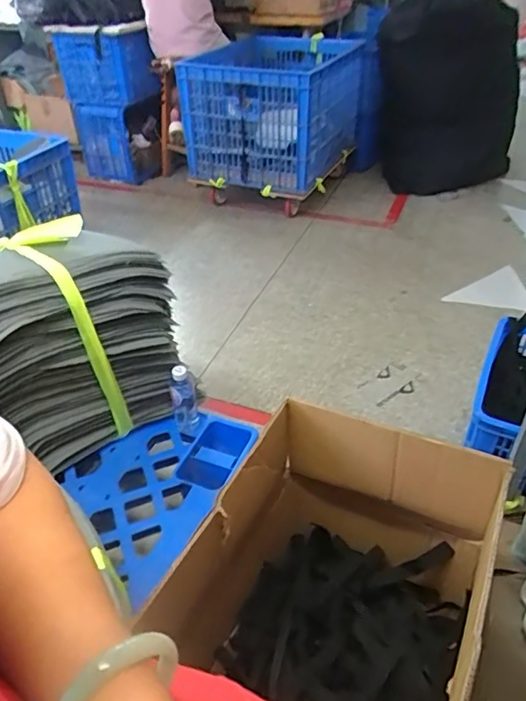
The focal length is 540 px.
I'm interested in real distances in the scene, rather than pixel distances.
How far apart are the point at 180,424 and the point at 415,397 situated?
0.68 m

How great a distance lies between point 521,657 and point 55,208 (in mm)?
1883

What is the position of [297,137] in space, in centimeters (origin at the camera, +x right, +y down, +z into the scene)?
(13.6, -83.7, 211.5)

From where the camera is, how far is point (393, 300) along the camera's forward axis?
76.43 inches

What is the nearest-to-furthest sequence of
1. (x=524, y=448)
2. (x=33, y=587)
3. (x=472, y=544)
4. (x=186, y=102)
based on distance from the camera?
(x=33, y=587) → (x=472, y=544) → (x=524, y=448) → (x=186, y=102)

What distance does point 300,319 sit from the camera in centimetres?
180.3

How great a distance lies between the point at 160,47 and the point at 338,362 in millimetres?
1635

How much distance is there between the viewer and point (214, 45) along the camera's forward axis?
7.375 ft

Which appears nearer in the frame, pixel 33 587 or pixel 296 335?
pixel 33 587

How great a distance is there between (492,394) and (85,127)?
2.19 metres

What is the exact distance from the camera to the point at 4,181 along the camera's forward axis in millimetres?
1698

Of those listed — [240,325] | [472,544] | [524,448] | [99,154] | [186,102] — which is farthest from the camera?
[99,154]

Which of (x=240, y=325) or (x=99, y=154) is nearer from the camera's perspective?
(x=240, y=325)

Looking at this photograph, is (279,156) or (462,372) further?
(279,156)

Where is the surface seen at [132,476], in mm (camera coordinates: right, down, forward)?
(-288, 278, 1182)

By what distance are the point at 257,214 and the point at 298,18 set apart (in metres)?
0.87

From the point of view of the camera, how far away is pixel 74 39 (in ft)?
7.92

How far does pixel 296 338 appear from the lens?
1.74 metres

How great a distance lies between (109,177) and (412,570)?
2375 mm

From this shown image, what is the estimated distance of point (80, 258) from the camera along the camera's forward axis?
1.05 meters

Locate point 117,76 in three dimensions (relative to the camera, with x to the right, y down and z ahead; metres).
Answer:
(-0.628, -1.180, 2.315)

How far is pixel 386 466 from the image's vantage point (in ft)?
2.70

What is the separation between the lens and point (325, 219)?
234.7cm
